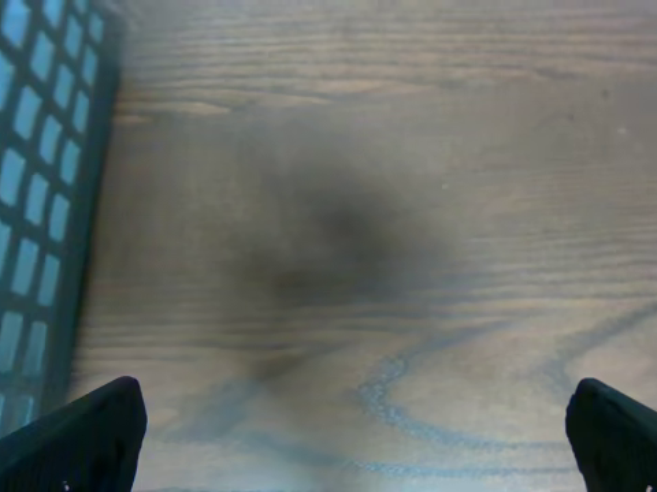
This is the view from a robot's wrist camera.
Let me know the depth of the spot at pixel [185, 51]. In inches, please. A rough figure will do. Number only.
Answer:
14
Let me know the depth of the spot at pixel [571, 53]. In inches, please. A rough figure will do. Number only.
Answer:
13
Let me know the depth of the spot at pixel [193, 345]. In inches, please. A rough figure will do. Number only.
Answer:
11
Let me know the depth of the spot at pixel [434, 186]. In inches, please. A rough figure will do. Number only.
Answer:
12
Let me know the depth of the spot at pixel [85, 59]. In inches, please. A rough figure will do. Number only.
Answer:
12
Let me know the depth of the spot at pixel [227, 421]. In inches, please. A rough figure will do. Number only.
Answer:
10
